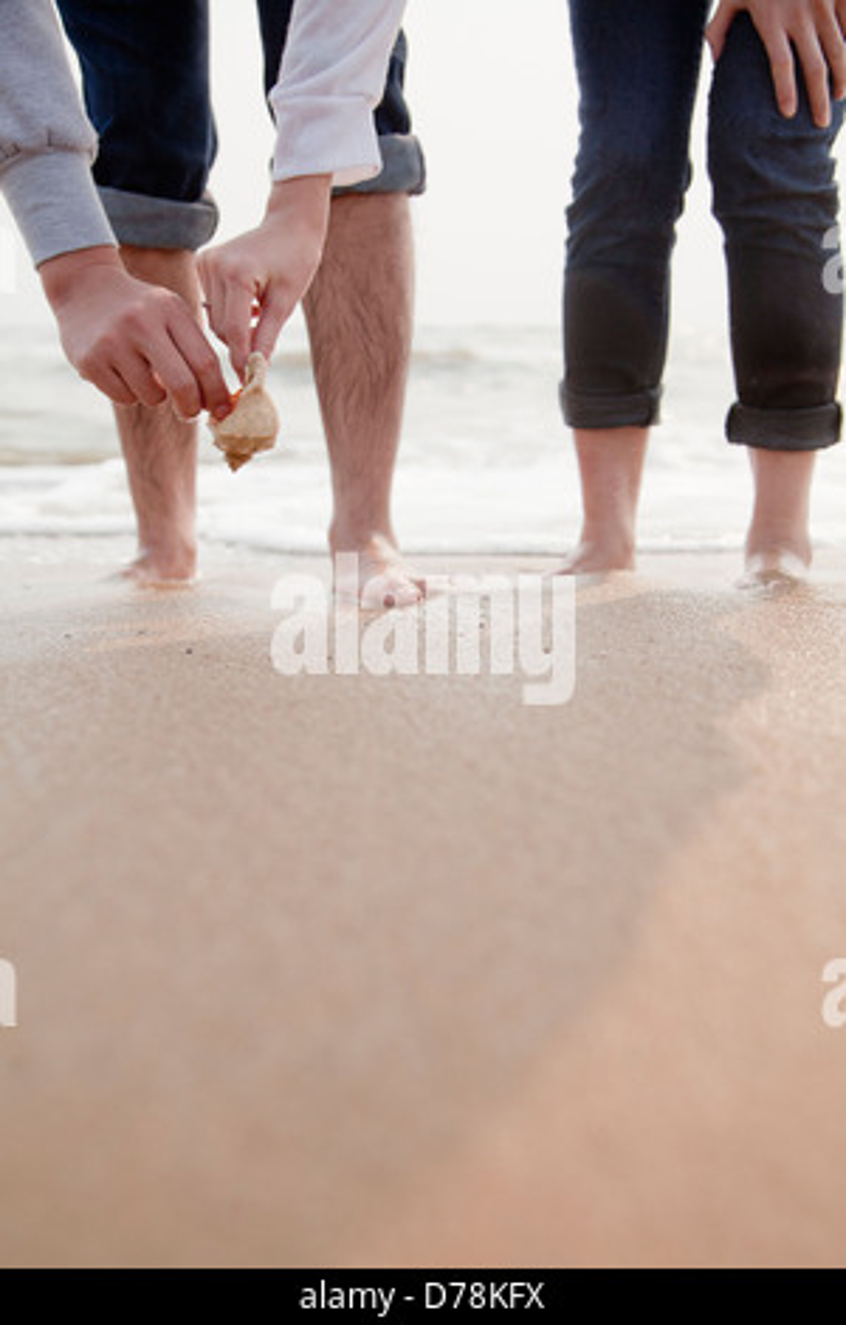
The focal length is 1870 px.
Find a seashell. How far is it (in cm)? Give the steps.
Location: (249, 418)
Edge pixels: (235, 472), (263, 356)
Apparent size = √((263 − 235)² + (472 − 356)²) = 119 px
Actual size ≈ 13.3 cm
Depth = focal length × actual size ÷ apparent size = 1870 × 13.3 ÷ 119 = 209.0 cm
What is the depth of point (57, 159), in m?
2.072
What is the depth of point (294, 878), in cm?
145.1
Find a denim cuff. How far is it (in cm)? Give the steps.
Location: (159, 221)
Edge pixels: (105, 210), (215, 229)
Apparent size = √((215 − 105)² + (229 − 210)²) = 112 px
Actual size ≈ 15.0 cm
Depth = focal length × actual size ÷ apparent size = 1870 × 15.0 ÷ 112 = 250.4 cm
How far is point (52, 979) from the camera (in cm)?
138.5
